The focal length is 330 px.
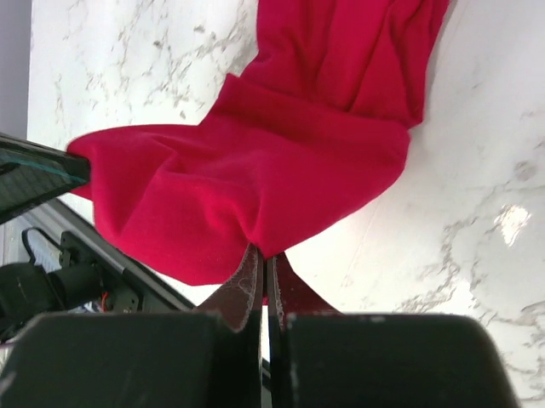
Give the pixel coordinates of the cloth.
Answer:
(281, 161)

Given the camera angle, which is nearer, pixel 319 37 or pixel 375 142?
pixel 375 142

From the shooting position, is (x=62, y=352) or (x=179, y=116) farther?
(x=179, y=116)

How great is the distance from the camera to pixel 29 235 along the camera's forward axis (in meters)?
0.62

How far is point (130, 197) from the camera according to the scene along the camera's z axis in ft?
0.58

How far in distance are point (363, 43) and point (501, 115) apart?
0.360 ft

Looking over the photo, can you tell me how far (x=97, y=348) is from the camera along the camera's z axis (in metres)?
0.03

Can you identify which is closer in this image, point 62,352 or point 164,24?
point 62,352

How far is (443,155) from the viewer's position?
0.25m

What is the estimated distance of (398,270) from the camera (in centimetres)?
28.2

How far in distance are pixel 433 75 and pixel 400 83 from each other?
0.03m

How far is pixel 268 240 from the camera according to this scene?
13.5cm

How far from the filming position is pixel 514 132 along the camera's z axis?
22.5 cm

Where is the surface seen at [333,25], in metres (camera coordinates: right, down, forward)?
(0.049, -0.140, 0.258)

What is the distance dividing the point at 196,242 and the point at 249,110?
153 millimetres

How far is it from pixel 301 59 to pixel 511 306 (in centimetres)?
24.8

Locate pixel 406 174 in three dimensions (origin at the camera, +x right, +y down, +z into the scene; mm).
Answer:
(109, -24, 266)

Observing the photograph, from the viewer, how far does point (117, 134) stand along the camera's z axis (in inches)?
7.51
